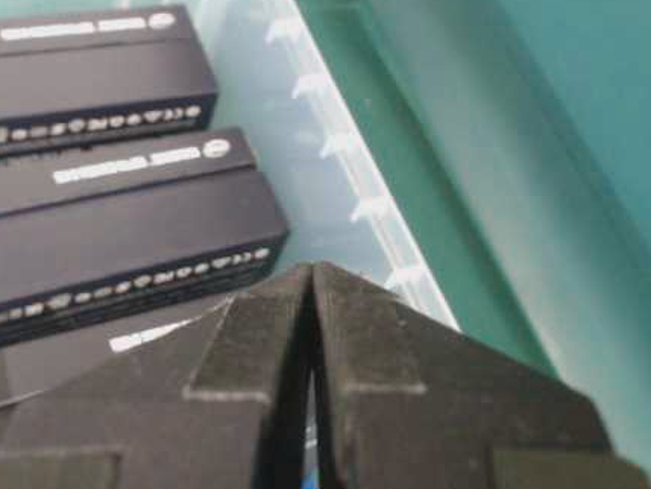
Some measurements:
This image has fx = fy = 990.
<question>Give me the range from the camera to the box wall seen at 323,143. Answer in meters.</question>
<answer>~0.379 m.</answer>
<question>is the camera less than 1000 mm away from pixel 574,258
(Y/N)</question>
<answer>Y.</answer>
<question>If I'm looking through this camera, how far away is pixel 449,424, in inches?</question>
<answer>~3.3 in.</answer>
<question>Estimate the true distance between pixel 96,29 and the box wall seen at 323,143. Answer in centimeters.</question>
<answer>~11.8 cm.</answer>
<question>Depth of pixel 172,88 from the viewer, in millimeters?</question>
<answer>~416 mm.</answer>
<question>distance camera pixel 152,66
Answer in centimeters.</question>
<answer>~41.9 cm.</answer>
